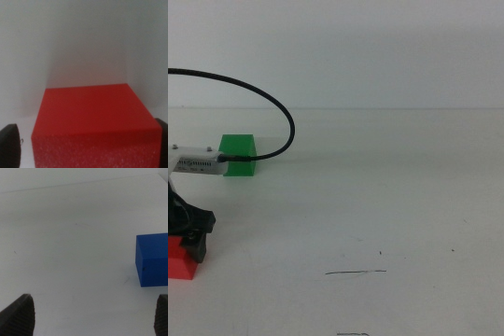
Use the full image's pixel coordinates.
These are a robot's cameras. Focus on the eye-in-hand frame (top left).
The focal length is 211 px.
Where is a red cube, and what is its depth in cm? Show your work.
Location: (95, 124)
Edge pixels: (34, 125), (159, 125)
Apparent span = 159 - 34 = 125 px
Actual span ~ 5.5 cm
Distance from the camera = focal length * actual span / apparent span = 211 * 5.5 / 125 = 9.3 cm
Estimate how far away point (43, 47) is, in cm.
12.6
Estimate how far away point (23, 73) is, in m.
0.126
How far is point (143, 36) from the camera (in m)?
0.126
